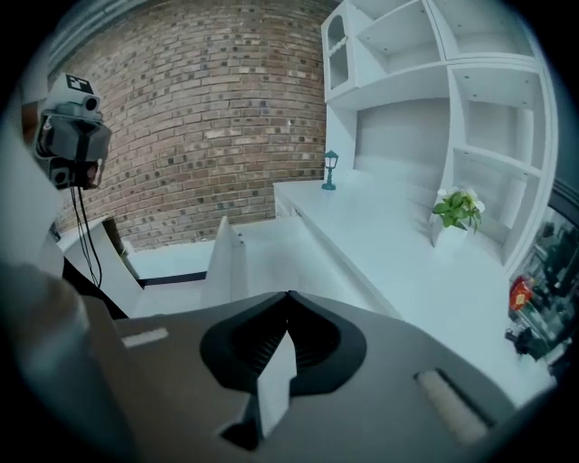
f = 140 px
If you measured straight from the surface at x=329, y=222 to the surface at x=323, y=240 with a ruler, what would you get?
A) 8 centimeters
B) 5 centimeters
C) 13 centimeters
B
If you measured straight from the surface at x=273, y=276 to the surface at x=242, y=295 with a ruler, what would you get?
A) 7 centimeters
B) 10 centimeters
B
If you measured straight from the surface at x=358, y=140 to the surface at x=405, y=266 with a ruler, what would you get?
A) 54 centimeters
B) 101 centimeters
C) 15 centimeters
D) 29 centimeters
B
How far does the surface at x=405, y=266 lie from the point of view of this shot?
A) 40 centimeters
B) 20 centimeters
B
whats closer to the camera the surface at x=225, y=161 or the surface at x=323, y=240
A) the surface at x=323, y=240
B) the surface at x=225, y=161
A
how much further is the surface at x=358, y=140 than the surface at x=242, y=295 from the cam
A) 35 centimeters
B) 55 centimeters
B
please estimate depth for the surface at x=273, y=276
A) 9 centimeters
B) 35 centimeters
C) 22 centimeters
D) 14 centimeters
B
